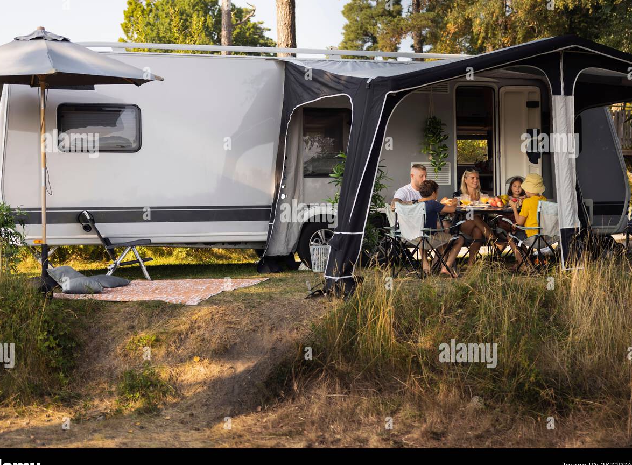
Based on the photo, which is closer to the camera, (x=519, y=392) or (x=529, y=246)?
(x=519, y=392)

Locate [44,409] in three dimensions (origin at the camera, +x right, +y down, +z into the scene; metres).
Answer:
(-2.16, 1.40, 5.66)

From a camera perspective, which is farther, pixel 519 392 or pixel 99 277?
pixel 99 277

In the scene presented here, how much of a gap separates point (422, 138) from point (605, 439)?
5413 millimetres

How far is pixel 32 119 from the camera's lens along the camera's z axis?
8582 millimetres

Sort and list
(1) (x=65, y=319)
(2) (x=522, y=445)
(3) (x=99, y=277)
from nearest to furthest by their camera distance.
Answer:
(2) (x=522, y=445) → (1) (x=65, y=319) → (3) (x=99, y=277)

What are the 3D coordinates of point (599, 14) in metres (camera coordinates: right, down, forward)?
(8.48, -6.52, 21.57)

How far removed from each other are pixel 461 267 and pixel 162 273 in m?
4.02

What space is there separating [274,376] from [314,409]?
0.51 metres

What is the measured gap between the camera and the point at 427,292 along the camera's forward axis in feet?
20.7

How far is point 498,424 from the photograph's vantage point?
530 centimetres

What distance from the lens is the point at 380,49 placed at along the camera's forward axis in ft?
104

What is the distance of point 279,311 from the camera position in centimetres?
652

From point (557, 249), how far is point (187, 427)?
454 cm

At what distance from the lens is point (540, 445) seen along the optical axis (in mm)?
5084

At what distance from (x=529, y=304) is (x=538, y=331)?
385 millimetres

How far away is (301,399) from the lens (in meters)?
5.66

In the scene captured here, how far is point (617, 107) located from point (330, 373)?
14.6 metres

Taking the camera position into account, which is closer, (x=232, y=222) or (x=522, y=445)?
(x=522, y=445)

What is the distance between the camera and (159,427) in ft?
17.4

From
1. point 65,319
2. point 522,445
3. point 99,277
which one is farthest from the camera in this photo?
point 99,277

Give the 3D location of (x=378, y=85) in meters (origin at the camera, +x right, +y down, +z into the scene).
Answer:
(0.59, -1.40, 6.89)
